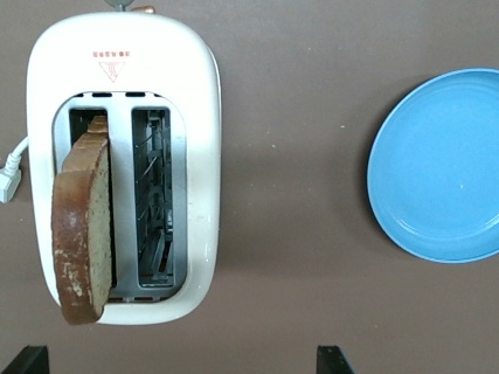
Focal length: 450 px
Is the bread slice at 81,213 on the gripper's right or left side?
left
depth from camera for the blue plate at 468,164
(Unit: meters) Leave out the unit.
0.467
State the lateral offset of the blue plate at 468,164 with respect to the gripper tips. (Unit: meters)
0.275 right
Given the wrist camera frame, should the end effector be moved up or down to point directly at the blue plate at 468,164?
up
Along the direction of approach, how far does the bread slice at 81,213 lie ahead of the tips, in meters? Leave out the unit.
0.080
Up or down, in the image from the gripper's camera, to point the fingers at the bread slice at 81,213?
up
